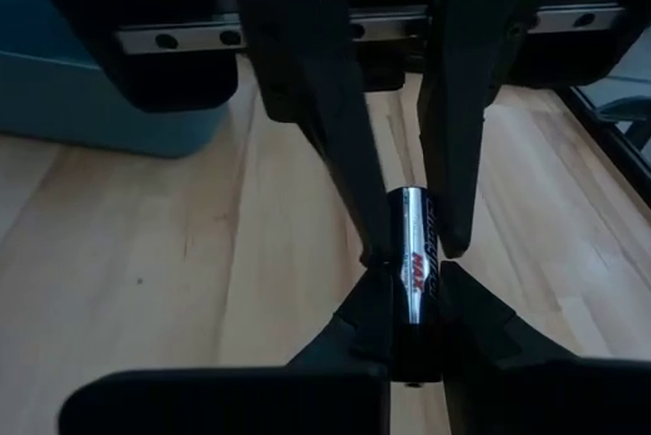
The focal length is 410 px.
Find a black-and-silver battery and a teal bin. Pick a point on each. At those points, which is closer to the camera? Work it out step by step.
Black-and-silver battery: at (415, 272), depth ≈ 10.1 cm
Teal bin: at (39, 90), depth ≈ 27.5 cm
Depths: 10.1 < 27.5
Closer: black-and-silver battery
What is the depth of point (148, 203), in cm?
29.1
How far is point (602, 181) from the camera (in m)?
0.417
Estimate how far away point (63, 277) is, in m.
0.241
